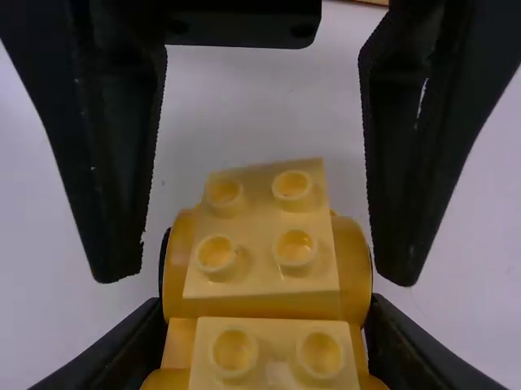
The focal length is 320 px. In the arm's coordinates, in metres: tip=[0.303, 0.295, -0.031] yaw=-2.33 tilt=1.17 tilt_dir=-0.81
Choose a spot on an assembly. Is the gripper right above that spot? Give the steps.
Assembly: at (264, 243)
Where the gripper would land: (263, 315)
Offset right in the image ≈ -0.004 m
Offset up in the image ≈ 0.004 m
Image right, in the arm's axes = (cos(yaw), sin(yaw)) = (cos(-2.33), sin(-2.33)) = (-0.688, -0.725)
Image up, in the arm's axes = (-sin(yaw), cos(yaw)) = (0.725, -0.688)
Move = offset right × image right + offset up × image up = -0.004 × (-0.688, -0.725) + 0.004 × (0.725, -0.688) = (0.006, 0.000) m
Target = tip + move = (0.303, 0.295) + (0.006, 0.000) = (0.309, 0.295) m
Distance to move = √(0.006² + 0.000²) = 0.006 m
Lined up (within 0.02 m)? 0.006 < 0.02, so yes
